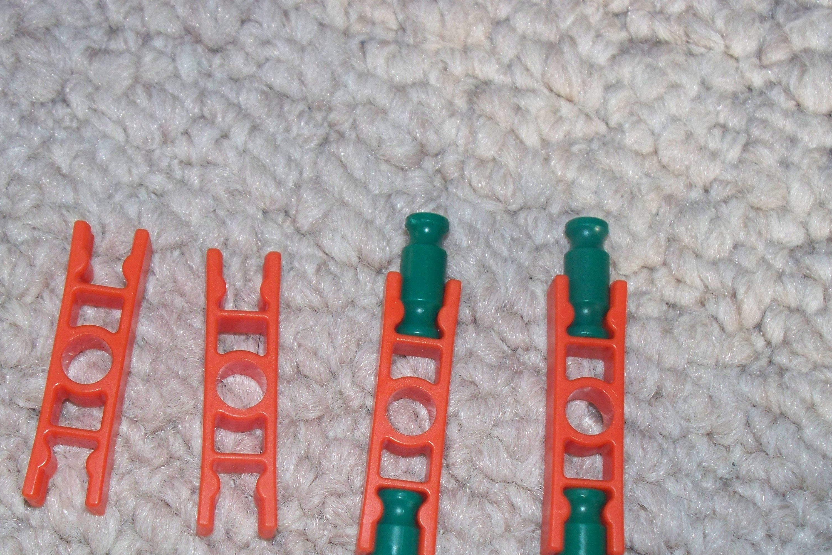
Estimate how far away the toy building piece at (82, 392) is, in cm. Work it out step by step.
Edges: (141, 228), (89, 511)
Actual size ≈ 3.8 cm
Size in pixels = √((141 − 89)² + (511 − 228)²) = 288 px
Focal length ≈ 1510 px
Depth = focal length × actual size ÷ size in pixels = 1510 × 3.8 ÷ 288 = 19.9 cm
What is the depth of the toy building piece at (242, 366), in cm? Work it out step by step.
Edges: (271, 251), (264, 538)
Actual size ≈ 3.8 cm
Size in pixels = √((271 − 264)² + (538 − 251)²) = 287 px
Depth = focal length × actual size ÷ size in pixels = 1510 × 3.8 ÷ 287 = 20.0 cm
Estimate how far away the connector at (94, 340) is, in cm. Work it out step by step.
Edges: (87, 223), (37, 506)
Actual size ≈ 3.8 cm
Size in pixels = √((87 − 37)² + (506 − 223)²) = 287 px
Depth = focal length × actual size ÷ size in pixels = 1510 × 3.8 ÷ 287 = 20.0 cm
